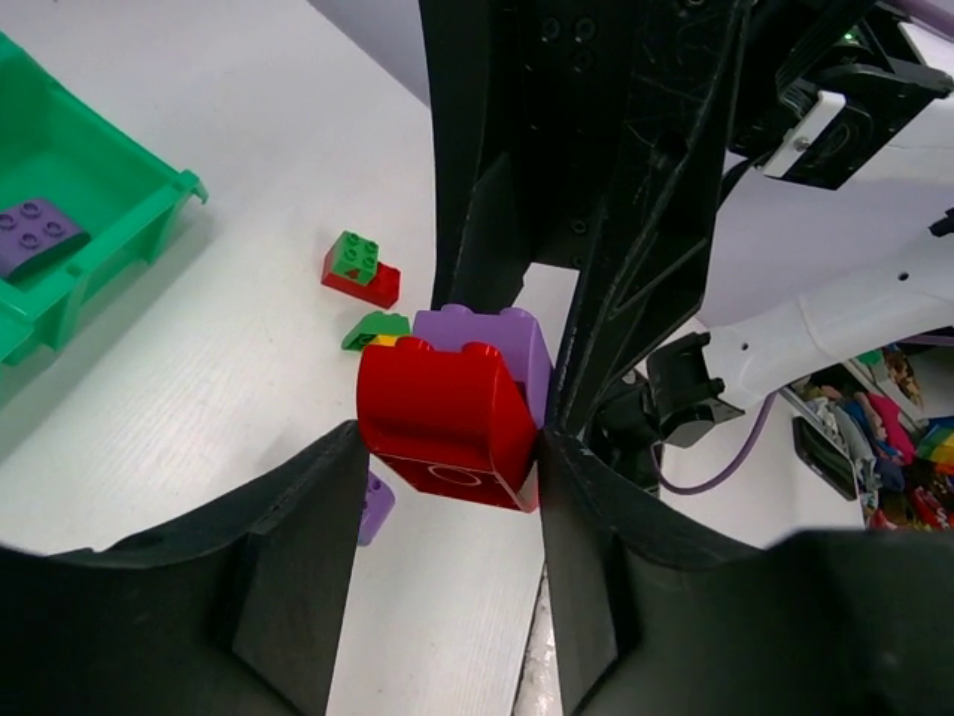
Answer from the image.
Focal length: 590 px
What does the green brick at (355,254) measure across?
Approximately 1.4 inches.

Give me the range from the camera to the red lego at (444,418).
Approximately 4.6 inches.

